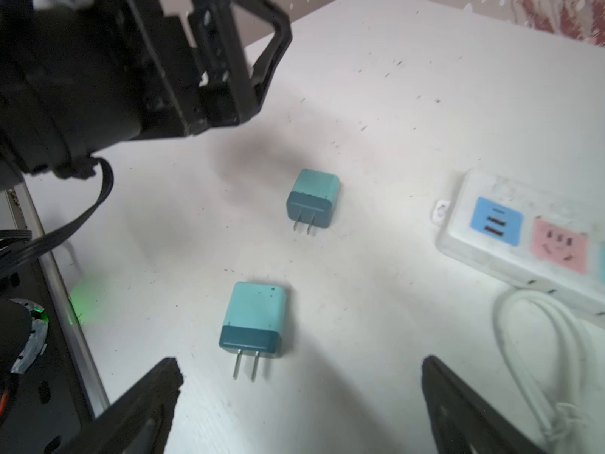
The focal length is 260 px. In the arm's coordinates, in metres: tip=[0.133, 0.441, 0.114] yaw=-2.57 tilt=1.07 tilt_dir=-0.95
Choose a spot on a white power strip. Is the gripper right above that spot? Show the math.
White power strip: at (551, 239)
Going straight down, the gripper lands at: (312, 388)
Error right in the picture ≈ 0.186 m
Error up in the picture ≈ 0.085 m
Picture right, in the arm's axes = (cos(yaw), sin(yaw)) = (cos(-2.57), sin(-2.57)) = (-0.841, -0.541)
Picture up, in the arm's axes = (-sin(yaw), cos(yaw)) = (0.541, -0.841)
Move = error right × picture right + error up × picture up = 0.186 × (-0.841, -0.541) + 0.085 × (0.541, -0.841) = (-0.110, -0.172) m
Target = tip + move = (0.133, 0.441) + (-0.110, -0.172) = (0.023, 0.269) m
Length of the move = √((-0.110)² + (-0.172)²) = 0.204 m
Lined up (within 0.02 m)? 0.204 ≥ 0.02, so no
